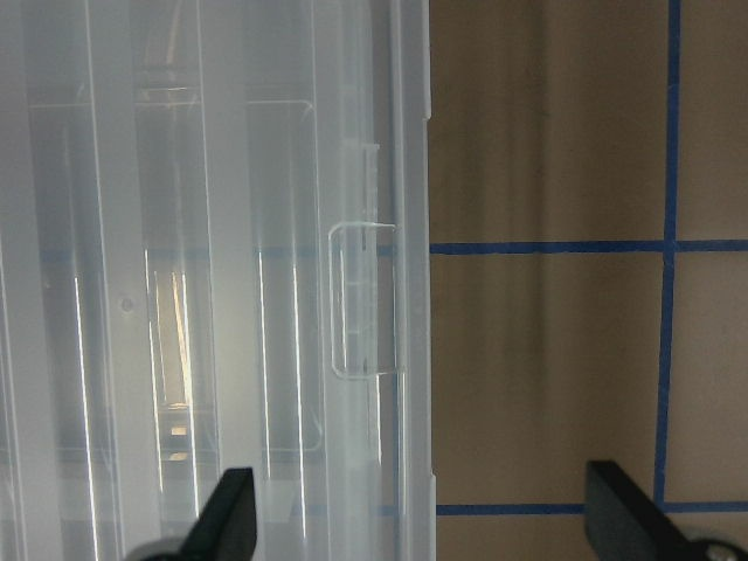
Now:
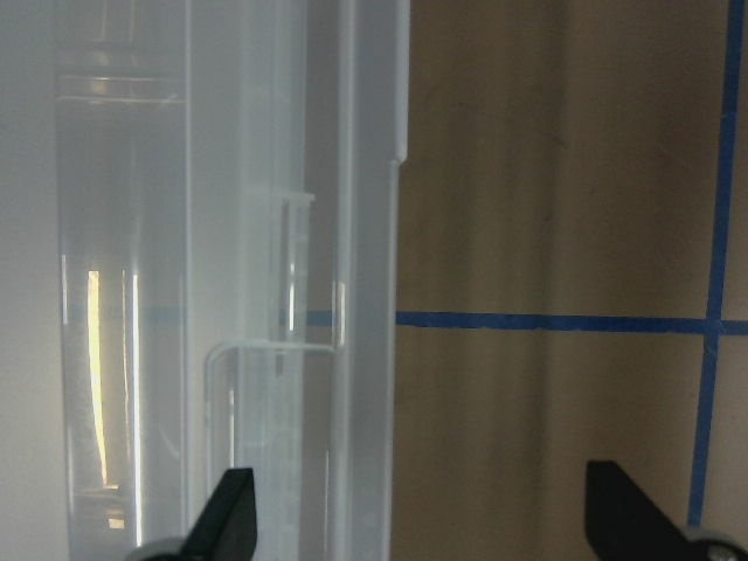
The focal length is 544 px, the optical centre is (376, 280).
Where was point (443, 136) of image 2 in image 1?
[459, 114]
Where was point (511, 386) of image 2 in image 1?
[517, 296]
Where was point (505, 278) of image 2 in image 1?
[509, 216]
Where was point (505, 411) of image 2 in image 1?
[514, 315]
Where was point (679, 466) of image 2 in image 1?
[649, 353]
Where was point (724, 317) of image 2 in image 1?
[677, 238]
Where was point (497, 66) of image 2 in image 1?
[496, 61]
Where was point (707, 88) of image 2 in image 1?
[655, 67]
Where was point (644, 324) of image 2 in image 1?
[616, 246]
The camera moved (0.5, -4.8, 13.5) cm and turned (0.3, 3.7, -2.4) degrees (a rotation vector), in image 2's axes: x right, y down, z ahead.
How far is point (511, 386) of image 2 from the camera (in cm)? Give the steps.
Match in image 1: (517, 296)
Lens distortion: small
With the camera's turn undone = (517, 296) rotated by (-0.3, -3.7, 2.4) degrees = (479, 304)
Disparity in y = 304 - 386 = -82 px
Pixels from centre = 304 - 280 = 24 px
Depth = (focal length × move down - pixels from centre × move ahead) / disparity = (544 × (-4.8) - 24 × 13.5) / (-82) = (-2611.2 - 324) / (-82) = -2935.2 / (-82) = 35.8 cm
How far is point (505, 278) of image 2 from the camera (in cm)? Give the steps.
Match in image 1: (509, 216)
Lens distortion: small
With the camera's turn undone = (509, 216) rotated by (-0.3, -3.7, 2.4) degrees = (475, 225)
Disparity in y = 225 - 278 = -53 px
Pixels from centre = 225 - 280 = -55 px
Depth = (focal length × move down - pixels from centre × move ahead) / disparity = (544 × (-4.8) - (-55) × 13.5) / (-53) = (-2611.2 - (-742.5)) / (-53) = -1868.7 / (-53) = 35.3 cm
